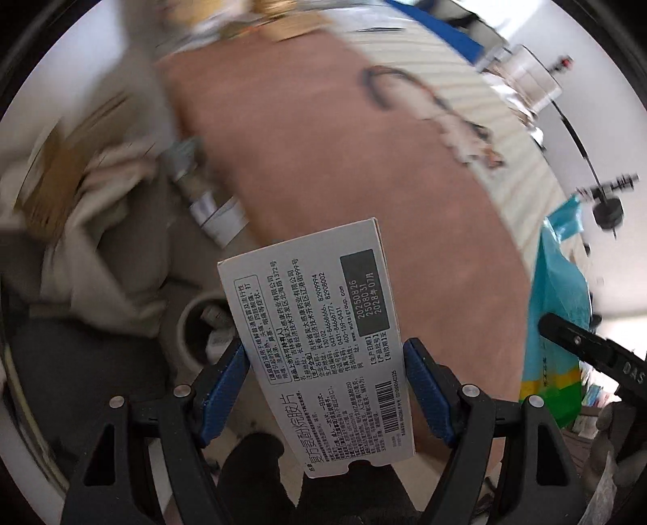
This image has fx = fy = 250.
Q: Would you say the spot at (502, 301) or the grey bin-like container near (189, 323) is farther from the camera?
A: grey bin-like container near (189, 323)
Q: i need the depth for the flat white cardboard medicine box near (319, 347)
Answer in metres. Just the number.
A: 0.119
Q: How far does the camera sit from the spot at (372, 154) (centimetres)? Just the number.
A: 28.0
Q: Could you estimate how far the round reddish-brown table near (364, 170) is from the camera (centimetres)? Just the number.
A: 27.3
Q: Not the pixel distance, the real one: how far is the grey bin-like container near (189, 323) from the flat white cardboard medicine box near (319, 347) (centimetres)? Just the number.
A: 64.1
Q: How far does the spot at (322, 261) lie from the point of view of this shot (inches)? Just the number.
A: 4.6
